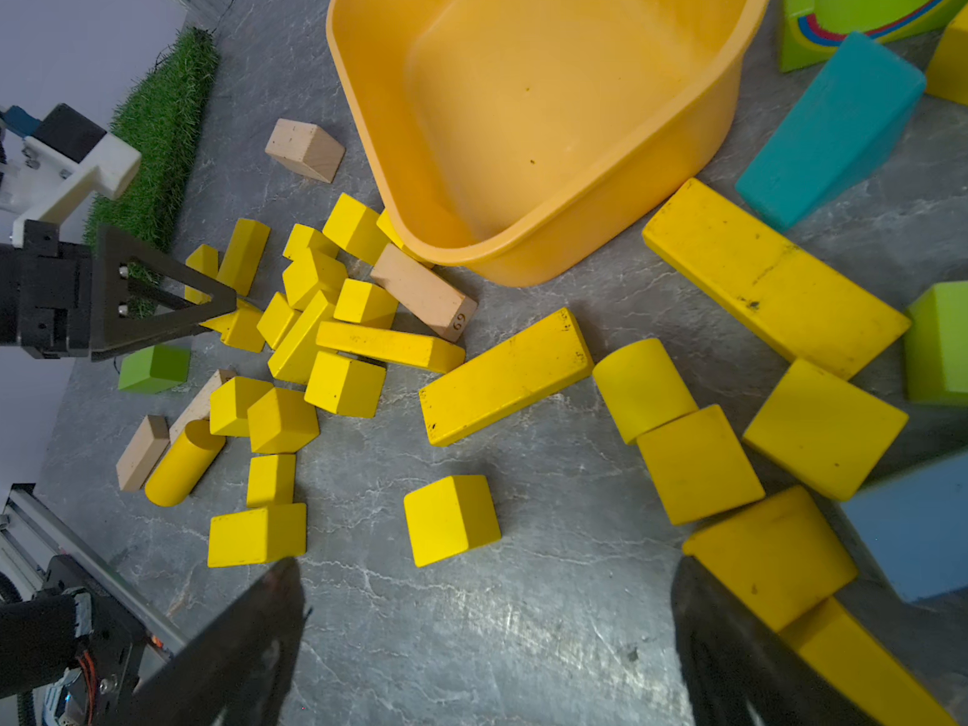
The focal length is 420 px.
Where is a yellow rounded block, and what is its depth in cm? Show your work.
Position in the image: (636, 375)
Opposite edges: (607, 406), (676, 369)
Apparent size = √((676 − 607)² + (406 − 369)²) = 78 px
True size ≈ 2.8 cm
Distance from the camera = focal length × true size ÷ apparent size = 420 × 2.8 ÷ 78 = 15.1 cm
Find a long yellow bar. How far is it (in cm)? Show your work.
Position in the image: (540, 362)
Opposite edges: (424, 420), (582, 338)
Apparent size = √((582 − 424)² + (420 − 338)²) = 178 px
True size ≈ 8.9 cm
Distance from the camera = focal length × true size ÷ apparent size = 420 × 8.9 ÷ 178 = 21.0 cm
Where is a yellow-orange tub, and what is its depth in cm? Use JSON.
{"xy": [544, 101], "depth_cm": 24.1}
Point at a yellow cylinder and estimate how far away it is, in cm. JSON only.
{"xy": [194, 450], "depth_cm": 31.0}
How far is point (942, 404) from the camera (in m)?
0.137
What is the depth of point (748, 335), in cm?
16.9
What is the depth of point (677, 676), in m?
0.156
